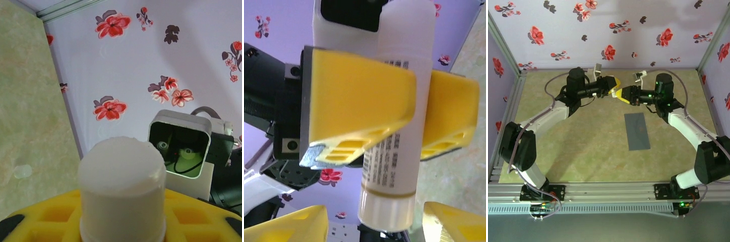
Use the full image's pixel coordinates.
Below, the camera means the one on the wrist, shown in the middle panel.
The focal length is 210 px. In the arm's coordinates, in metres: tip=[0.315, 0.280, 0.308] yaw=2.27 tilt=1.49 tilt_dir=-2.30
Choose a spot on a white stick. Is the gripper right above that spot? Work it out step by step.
White stick: pixel (405, 146)
Where the gripper would land: (375, 213)
Offset right in the picture ≈ 0.033 m
Offset up in the picture ≈ 0.008 m
Picture right, in the arm's axes = (cos(yaw), sin(yaw)) = (cos(2.27), sin(2.27)) = (-0.644, 0.765)
Picture up, in the arm's axes = (-sin(yaw), cos(yaw)) = (-0.765, -0.644)
Move = offset right × picture right + offset up × picture up = 0.033 × (-0.644, 0.765) + 0.008 × (-0.765, -0.644) = (-0.027, 0.020) m
Target = tip + move = (0.315, 0.280) + (-0.027, 0.020) = (0.288, 0.300) m
Distance to move = √((-0.027)² + 0.020²) = 0.034 m
Lined up (within 0.02 m)? 0.034 ≥ 0.02, so no
